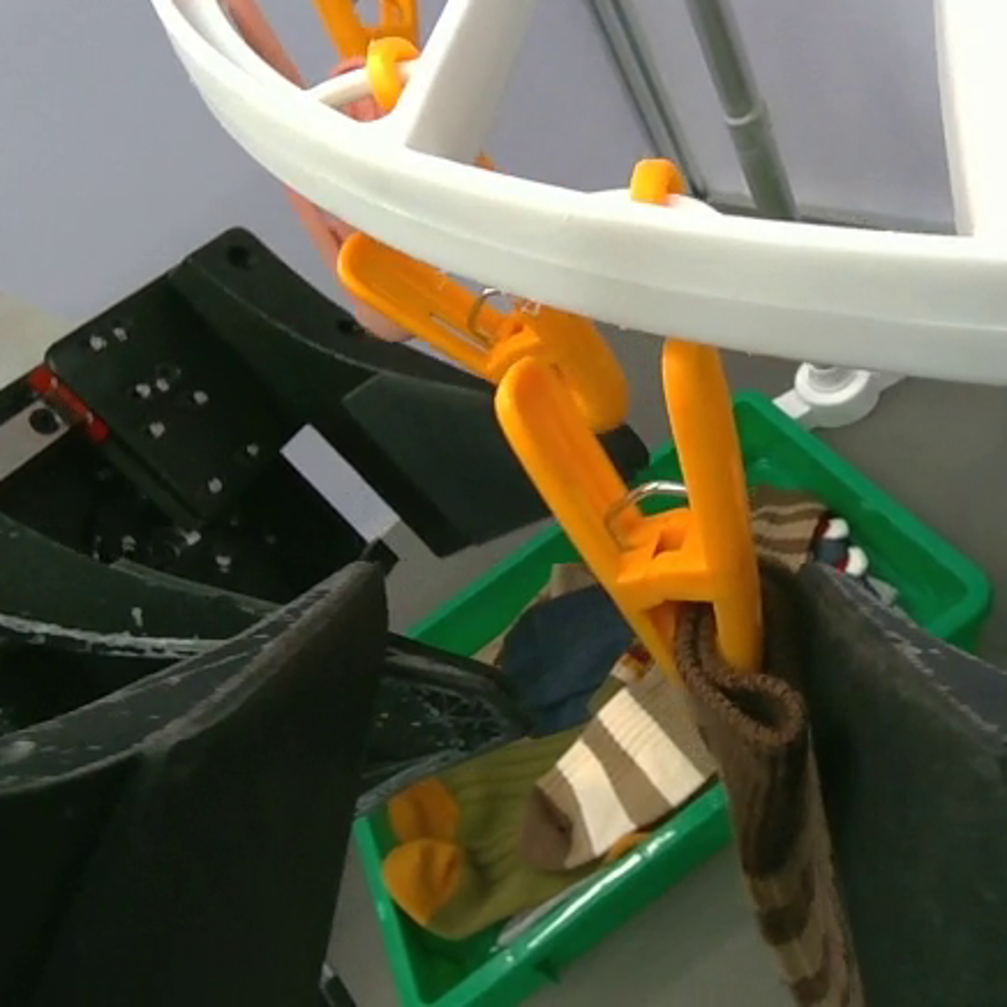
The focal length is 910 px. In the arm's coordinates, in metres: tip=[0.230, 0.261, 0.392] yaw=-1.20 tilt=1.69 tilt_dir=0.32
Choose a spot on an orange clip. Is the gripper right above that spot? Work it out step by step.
Orange clip: at (564, 465)
Going straight down, the gripper lands: below the picture
Offset right in the picture ≈ 0.010 m
Offset up in the picture ≈ -0.006 m, after correcting for the viewing angle (in raw pixels, the point is above the landing spot)
Picture right, in the arm's axes = (cos(yaw), sin(yaw)) = (cos(-1.20), sin(-1.20)) = (0.362, -0.932)
Picture up, in the arm's axes = (-sin(yaw), cos(yaw)) = (0.932, 0.362)
Move = offset right · picture right + offset up · picture up = 0.010 · (0.362, -0.932) + (-0.006) · (0.932, 0.362) = (-0.002, -0.011) m
Target = tip + move = (0.230, 0.261) + (-0.002, -0.011) = (0.228, 0.250) m
Length of the move = √((-0.002)² + (-0.011)²) = 0.011 m
Lined up (within 0.02 m)? 0.011 < 0.02, so yes
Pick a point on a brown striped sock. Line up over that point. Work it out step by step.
Brown striped sock: at (638, 763)
Going straight down, the gripper lands: below the picture
Offset right in the picture ≈ -0.120 m
Offset up in the picture ≈ 0.167 m
Picture right, in the arm's axes = (cos(yaw), sin(yaw)) = (cos(-1.20), sin(-1.20)) = (0.362, -0.932)
Picture up, in the arm's axes = (-sin(yaw), cos(yaw)) = (0.932, 0.362)
Move = offset right · picture right + offset up · picture up = -0.120 · (0.362, -0.932) + 0.167 · (0.932, 0.362) = (0.112, 0.172) m
Target = tip + move = (0.230, 0.261) + (0.112, 0.172) = (0.342, 0.433) m
Length of the move = √(0.112² + 0.172²) = 0.205 m
Already lined up (within 0.02 m)? 0.205 ≥ 0.02, so no
